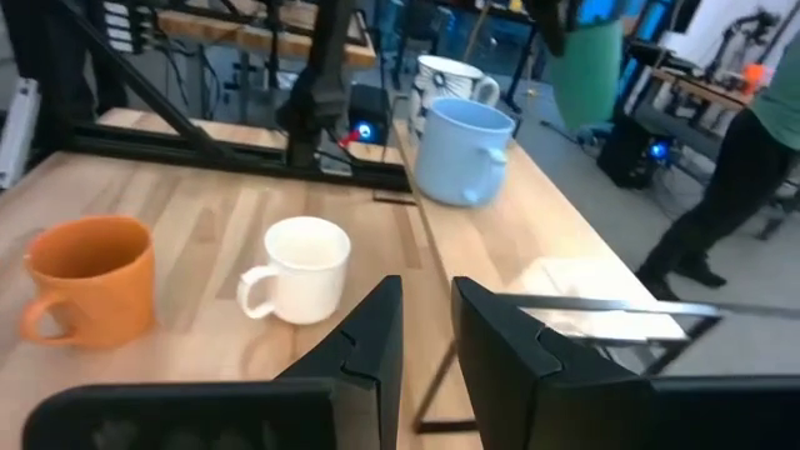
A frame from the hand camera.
Input: Which way does the orange mug near [90, 258] slide in the picture if it's pulled toward the white cup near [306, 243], left or right?
Output: right
Input: Turn the image a quarter turn anticlockwise: which of the white mug near [448, 79] or the white cup is then nearer the left-hand edge?
Output: the white mug
Input: If a detector's box for the white mug near [448, 79] landed squarely on the white cup, is the box displaced to the left or right of where it belongs?
Output: left
Input: After rotating the image 360 degrees, does the white mug near [448, 79] appear to the left of the orange mug near [90, 258]?
Output: no
Input: Treated as a south-up map, would the white mug near [448, 79] lie to the south of the white cup?
Output: yes
